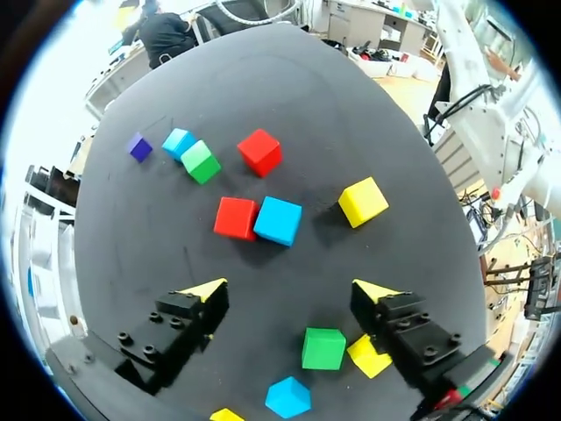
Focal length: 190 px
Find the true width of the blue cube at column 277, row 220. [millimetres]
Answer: Close to 33 mm.
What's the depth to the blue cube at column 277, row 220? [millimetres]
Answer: The blue cube at column 277, row 220 sits about 143 mm away.
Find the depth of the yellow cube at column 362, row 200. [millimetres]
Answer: It's about 141 mm away.
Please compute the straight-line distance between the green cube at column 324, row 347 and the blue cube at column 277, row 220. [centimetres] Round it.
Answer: It comes to 11 cm.
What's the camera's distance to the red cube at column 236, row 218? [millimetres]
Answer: The red cube at column 236, row 218 sits about 145 mm away.
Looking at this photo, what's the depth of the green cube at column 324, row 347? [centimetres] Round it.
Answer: About 11 cm.
